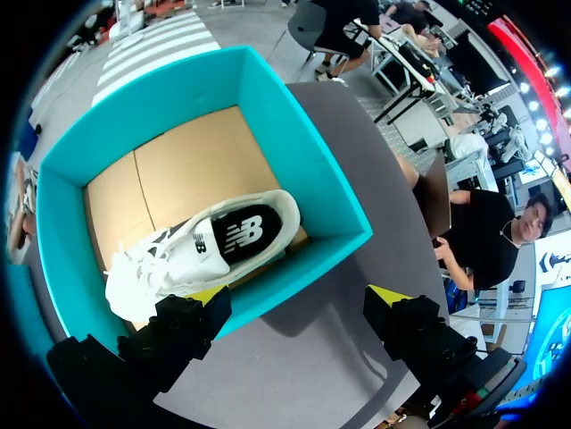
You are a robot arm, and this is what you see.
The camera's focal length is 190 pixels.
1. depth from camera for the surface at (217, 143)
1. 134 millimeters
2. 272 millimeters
2.
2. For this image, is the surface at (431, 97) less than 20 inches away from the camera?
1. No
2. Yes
1.
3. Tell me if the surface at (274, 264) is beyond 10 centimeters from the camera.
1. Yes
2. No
1.
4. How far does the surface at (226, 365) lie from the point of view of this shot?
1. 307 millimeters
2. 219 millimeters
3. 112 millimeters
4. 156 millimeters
2.
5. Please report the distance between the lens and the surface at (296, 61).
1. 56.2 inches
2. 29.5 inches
1.
